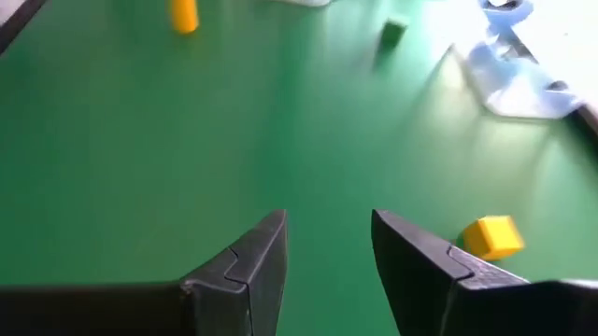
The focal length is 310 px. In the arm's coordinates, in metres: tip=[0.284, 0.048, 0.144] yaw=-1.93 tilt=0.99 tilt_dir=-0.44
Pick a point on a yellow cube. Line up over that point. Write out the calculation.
Yellow cube: pixel (492, 241)
Spot straight below the gripper: (293, 312)
Offset right in the picture: about 0.167 m
Offset up in the picture: about 0.055 m
Picture right, in the arm's axes = (cos(yaw), sin(yaw)) = (cos(-1.93), sin(-1.93)) = (-0.352, -0.936)
Picture up, in the arm's axes = (-sin(yaw), cos(yaw)) = (0.936, -0.352)
Move = offset right * picture right + offset up * picture up = 0.167 * (-0.352, -0.936) + 0.055 * (0.936, -0.352) = (-0.007, -0.176) m
Target = tip + move = (0.284, 0.048) + (-0.007, -0.176) = (0.277, -0.128) m
Length of the move = sqrt((-0.007)^2 + (-0.176)^2) = 0.176 m
Lined up before the move (within 0.02 m)? 0.176 >= 0.02, so no
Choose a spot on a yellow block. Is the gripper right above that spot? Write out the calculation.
Yellow block: pixel (185, 20)
Spot straight below the gripper: (293, 312)
Offset right in the picture: about -0.158 m
Offset up in the picture: about 0.346 m
Picture right, in the arm's axes = (cos(yaw), sin(yaw)) = (cos(-1.93), sin(-1.93)) = (-0.352, -0.936)
Picture up, in the arm's axes = (-sin(yaw), cos(yaw)) = (0.936, -0.352)
Move = offset right * picture right + offset up * picture up = -0.158 * (-0.352, -0.936) + 0.346 * (0.936, -0.352) = (0.379, 0.026) m
Target = tip + move = (0.284, 0.048) + (0.379, 0.026) = (0.663, 0.074) m
Length of the move = sqrt(0.379^2 + 0.026^2) = 0.380 m
Lined up (within 0.02 m)? 0.380 >= 0.02, so no
